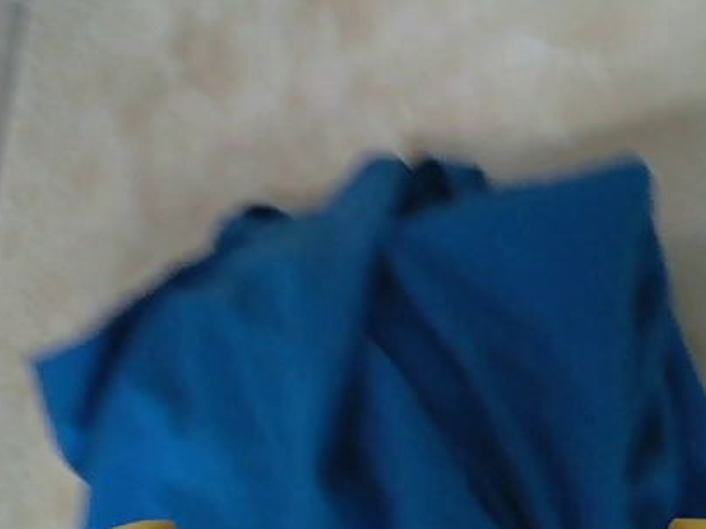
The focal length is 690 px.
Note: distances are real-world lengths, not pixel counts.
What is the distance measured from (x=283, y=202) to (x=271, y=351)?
0.173 m

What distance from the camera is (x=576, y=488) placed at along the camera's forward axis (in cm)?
14.3

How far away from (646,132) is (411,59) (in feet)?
0.393

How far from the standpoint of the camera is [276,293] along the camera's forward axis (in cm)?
19.0

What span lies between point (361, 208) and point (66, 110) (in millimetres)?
475

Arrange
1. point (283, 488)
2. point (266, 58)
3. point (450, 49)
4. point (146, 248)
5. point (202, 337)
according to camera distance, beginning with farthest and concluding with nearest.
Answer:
1. point (146, 248)
2. point (266, 58)
3. point (450, 49)
4. point (202, 337)
5. point (283, 488)

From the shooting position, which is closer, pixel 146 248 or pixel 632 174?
pixel 632 174

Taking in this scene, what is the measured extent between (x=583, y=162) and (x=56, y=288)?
44.1 centimetres

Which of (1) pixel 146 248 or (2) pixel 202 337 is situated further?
(1) pixel 146 248

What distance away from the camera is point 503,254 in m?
0.170

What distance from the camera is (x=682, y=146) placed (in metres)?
0.200

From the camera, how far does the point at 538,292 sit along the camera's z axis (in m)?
0.162

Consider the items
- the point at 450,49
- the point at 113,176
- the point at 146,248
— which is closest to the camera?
the point at 450,49

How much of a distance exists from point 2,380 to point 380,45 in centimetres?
45.4

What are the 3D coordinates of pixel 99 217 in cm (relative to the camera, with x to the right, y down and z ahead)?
(-17.9, -3.3, 50.7)

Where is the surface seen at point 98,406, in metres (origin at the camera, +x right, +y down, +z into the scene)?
(-0.079, 0.045, 0.219)

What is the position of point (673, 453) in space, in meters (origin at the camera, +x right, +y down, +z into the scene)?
(0.080, 0.047, 0.161)

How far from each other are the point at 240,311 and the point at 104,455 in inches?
2.58

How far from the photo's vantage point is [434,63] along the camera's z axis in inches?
11.28

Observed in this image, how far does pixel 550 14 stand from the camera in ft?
0.811

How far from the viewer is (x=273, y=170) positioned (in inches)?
14.09

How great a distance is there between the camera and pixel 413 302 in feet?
0.573

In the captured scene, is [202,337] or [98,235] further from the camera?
[98,235]
